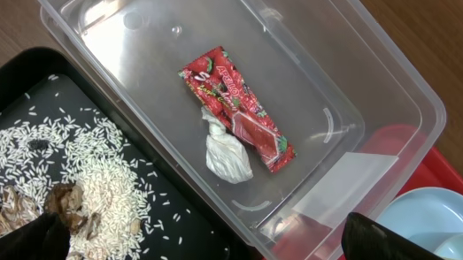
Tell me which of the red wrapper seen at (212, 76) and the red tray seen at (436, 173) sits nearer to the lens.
the red wrapper
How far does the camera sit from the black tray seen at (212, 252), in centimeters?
roughly 27.7 cm
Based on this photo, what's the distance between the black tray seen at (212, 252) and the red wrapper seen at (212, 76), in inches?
roughly 6.7 in
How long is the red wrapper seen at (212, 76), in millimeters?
roughly 133 mm
